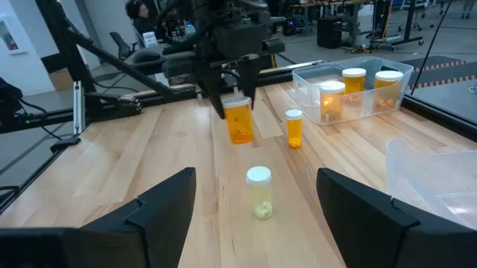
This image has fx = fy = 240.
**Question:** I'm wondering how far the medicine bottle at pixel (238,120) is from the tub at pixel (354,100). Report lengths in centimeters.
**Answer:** I'd say 23.2 centimeters.

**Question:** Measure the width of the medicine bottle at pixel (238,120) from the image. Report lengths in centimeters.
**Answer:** Best guess: 3.9 centimeters.

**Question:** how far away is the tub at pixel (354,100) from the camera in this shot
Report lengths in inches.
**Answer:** I'd estimate 17.7 inches.

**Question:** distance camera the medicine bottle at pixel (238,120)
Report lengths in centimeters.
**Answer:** Its depth is about 37.5 centimeters.

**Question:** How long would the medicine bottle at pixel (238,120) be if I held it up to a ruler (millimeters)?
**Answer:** around 77 millimeters

